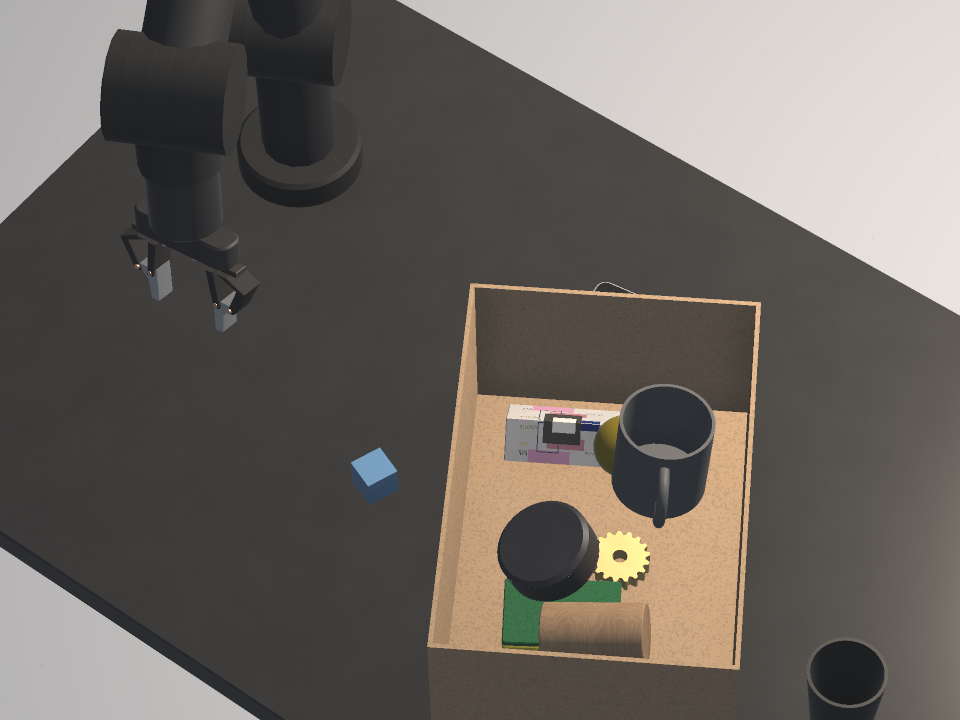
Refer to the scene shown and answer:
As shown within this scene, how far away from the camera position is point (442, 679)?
2.945 meters

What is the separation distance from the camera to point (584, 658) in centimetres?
289.6

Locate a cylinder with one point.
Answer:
[596, 628]

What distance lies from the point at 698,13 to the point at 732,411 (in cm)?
123.8

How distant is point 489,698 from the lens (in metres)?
2.964

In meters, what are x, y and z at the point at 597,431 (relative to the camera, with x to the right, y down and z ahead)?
(0.106, 0.064, 3.136)

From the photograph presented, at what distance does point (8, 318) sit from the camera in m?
3.321

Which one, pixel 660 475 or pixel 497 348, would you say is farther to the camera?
pixel 497 348

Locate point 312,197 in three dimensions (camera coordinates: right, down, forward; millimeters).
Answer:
(-162, -157, 3379)

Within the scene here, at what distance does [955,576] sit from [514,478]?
1.346 ft

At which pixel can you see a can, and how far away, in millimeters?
[548, 551], 3016 millimeters

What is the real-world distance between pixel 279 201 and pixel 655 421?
0.507 meters

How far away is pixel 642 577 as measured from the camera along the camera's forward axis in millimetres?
3131

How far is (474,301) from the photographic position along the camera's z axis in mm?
3132

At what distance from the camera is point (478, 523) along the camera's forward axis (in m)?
3.174

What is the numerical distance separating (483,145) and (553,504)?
52.4 centimetres

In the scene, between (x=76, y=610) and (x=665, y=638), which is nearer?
(x=665, y=638)

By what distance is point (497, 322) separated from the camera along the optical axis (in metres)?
3.162

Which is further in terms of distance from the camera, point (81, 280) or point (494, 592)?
point (81, 280)
